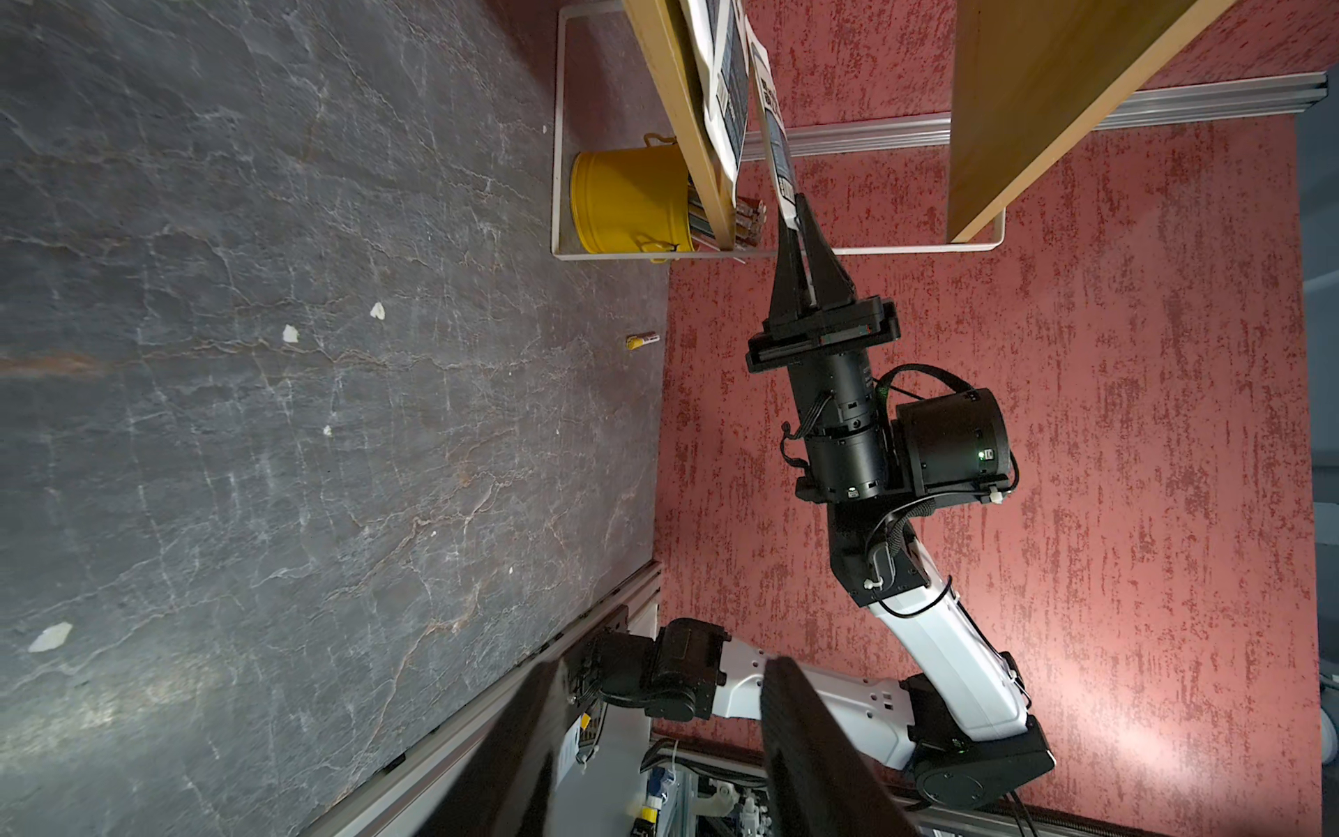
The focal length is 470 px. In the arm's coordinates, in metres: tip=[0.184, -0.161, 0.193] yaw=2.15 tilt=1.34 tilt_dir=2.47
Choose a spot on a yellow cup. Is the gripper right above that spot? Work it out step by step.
Yellow cup: at (625, 204)
Going straight down, the gripper lands at: (53, 574)
Error right in the image ≈ 0.361 m
Error up in the image ≈ 0.178 m
Image right, in the arm's axes = (cos(yaw), sin(yaw)) = (cos(2.15), sin(2.15)) = (-0.547, 0.837)
Image up, in the arm's axes = (-sin(yaw), cos(yaw)) = (-0.837, -0.547)
Move = error right * image right + error up * image up = 0.361 * (-0.547, 0.837) + 0.178 * (-0.837, -0.547) = (-0.346, 0.205) m
Target = tip + move = (0.184, -0.161) + (-0.346, 0.205) = (-0.162, 0.044) m
Distance to move = sqrt((-0.346)^2 + 0.205^2) = 0.402 m
Lined up (within 0.02 m)? 0.402 >= 0.02, so no
